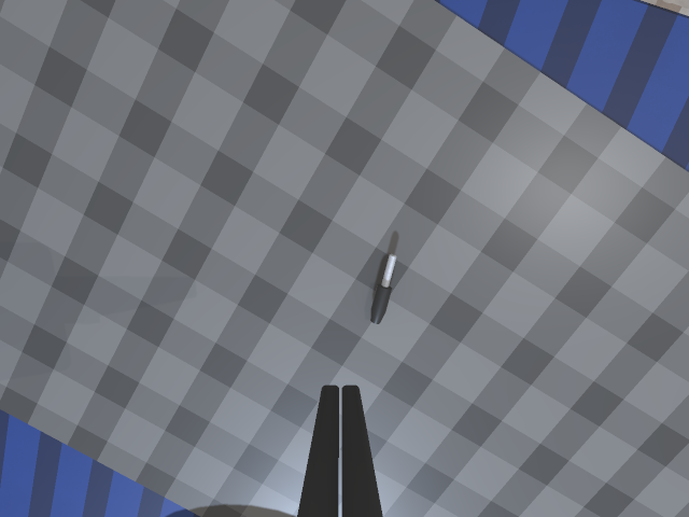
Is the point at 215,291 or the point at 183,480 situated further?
the point at 183,480

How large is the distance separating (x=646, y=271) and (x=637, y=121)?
0.252 feet

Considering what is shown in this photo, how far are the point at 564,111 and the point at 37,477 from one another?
0.38 metres

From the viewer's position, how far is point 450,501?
25.0 cm

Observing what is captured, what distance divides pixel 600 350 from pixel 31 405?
33.7 centimetres

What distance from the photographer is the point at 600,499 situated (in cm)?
24.5

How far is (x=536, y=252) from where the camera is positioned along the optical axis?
0.21 m

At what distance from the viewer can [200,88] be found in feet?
0.67

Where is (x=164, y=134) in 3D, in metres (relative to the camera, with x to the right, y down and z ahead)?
(-0.093, -0.064, 0.210)

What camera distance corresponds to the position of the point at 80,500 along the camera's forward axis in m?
0.27

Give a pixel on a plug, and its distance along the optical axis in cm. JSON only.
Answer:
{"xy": [382, 293], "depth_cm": 21.4}

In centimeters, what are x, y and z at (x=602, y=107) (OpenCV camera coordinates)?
(12.5, -7.3, 19.7)

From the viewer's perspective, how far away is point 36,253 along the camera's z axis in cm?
22.8

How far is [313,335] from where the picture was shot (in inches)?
9.07

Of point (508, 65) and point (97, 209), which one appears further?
point (97, 209)

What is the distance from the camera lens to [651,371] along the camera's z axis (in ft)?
0.74

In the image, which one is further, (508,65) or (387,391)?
(387,391)

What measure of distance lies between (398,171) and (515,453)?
17.9 centimetres
